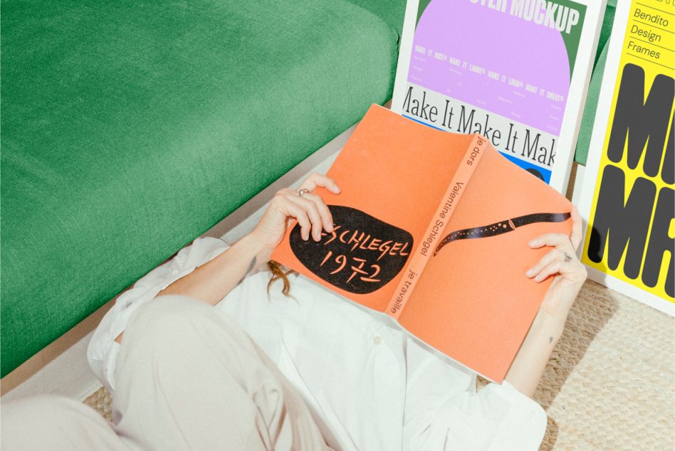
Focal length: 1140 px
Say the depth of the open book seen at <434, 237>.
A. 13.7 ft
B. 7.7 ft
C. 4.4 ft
C
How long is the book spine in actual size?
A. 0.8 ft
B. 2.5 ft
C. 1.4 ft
A
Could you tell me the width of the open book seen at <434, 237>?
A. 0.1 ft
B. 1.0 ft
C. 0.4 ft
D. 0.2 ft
B
